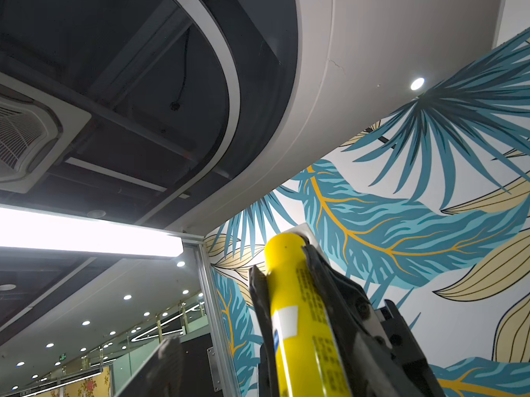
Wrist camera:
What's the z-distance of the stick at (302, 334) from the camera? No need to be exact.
Roughly 95 mm
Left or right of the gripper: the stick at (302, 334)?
Right
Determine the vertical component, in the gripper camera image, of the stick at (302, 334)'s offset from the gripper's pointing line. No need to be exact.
Up 4 mm
